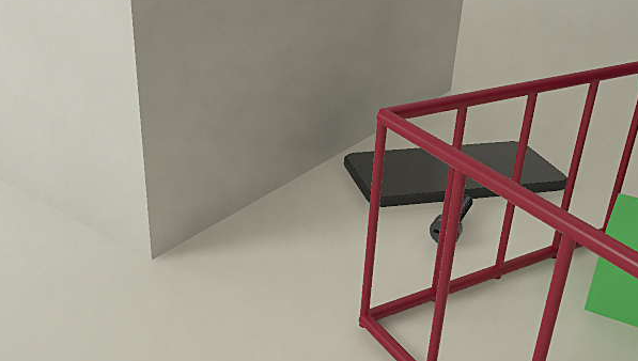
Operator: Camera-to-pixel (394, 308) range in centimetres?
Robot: about 35.6 centimeters
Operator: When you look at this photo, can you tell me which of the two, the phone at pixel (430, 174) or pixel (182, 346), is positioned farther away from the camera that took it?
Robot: the phone at pixel (430, 174)
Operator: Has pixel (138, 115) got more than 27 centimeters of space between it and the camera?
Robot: yep
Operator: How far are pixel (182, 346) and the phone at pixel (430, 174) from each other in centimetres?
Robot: about 23.8 centimeters
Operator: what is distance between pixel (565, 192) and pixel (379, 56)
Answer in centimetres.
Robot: about 20.8 centimeters
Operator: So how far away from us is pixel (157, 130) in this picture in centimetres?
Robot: about 36.9 centimeters
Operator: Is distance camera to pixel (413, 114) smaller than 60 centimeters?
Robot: yep
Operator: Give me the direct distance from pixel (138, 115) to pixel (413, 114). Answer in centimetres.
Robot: about 14.8 centimeters
